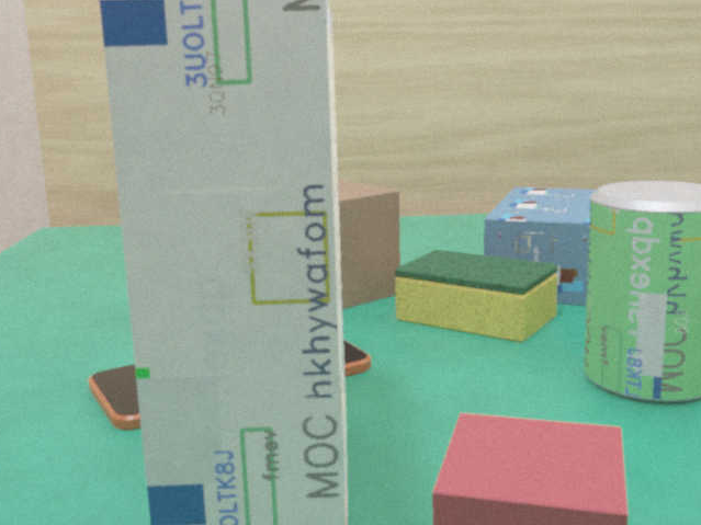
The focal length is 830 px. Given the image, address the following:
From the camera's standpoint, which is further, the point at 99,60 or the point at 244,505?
the point at 99,60

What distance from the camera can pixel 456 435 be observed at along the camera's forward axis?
0.291m

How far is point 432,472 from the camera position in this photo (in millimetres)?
381

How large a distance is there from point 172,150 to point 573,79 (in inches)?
31.84

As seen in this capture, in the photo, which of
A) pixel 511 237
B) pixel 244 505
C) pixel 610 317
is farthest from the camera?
pixel 511 237

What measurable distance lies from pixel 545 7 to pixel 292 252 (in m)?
0.791

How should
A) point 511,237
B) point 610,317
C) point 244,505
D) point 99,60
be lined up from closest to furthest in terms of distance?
point 244,505 → point 610,317 → point 511,237 → point 99,60

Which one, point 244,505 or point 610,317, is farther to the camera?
point 610,317

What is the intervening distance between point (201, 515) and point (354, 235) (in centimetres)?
36.8

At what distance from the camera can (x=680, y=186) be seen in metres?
0.454

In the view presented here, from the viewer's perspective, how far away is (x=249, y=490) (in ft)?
0.838

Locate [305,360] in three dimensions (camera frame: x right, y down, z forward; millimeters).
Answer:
(-13, 29, 245)

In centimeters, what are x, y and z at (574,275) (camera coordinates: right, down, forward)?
(16.3, 1.0, 60.2)

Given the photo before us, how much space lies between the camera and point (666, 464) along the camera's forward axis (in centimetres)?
38.1

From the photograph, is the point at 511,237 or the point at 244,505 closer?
the point at 244,505

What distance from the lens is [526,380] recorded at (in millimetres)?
478

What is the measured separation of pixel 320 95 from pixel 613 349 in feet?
0.920

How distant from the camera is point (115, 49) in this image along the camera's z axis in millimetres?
221

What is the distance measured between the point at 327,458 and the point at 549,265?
0.354 meters

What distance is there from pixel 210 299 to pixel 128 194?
0.123 ft

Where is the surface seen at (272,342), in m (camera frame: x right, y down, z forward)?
(-0.023, 0.023, 0.243)

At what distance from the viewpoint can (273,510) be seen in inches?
10.13

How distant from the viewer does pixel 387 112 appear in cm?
96.3
